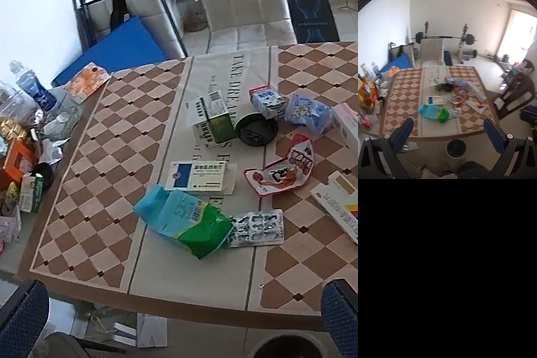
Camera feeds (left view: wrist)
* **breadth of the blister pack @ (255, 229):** 2.4in
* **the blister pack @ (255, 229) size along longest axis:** 3.5in
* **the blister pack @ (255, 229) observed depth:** 22.2in
